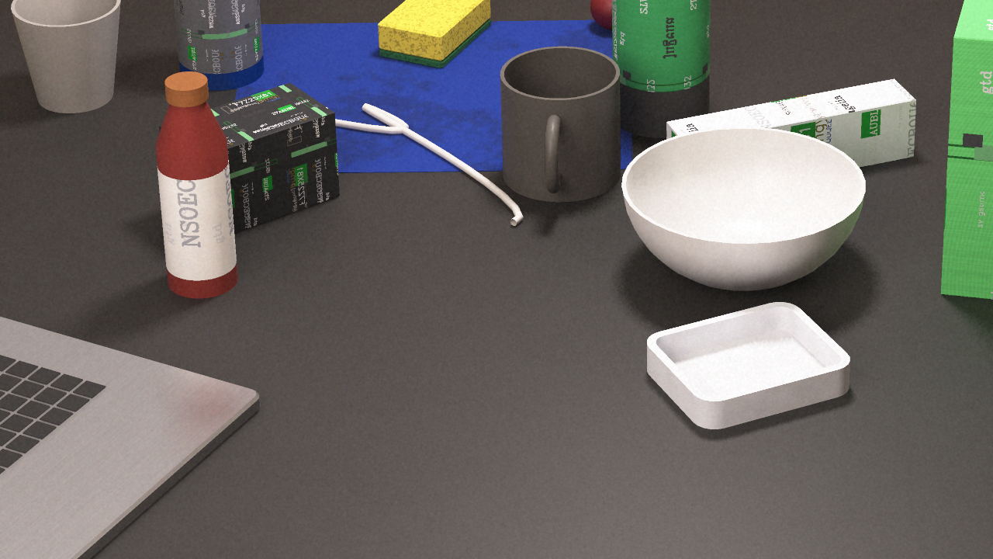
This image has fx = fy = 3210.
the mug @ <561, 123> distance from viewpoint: 7.8 ft
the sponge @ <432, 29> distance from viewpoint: 8.6 ft
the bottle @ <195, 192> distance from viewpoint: 7.4 ft
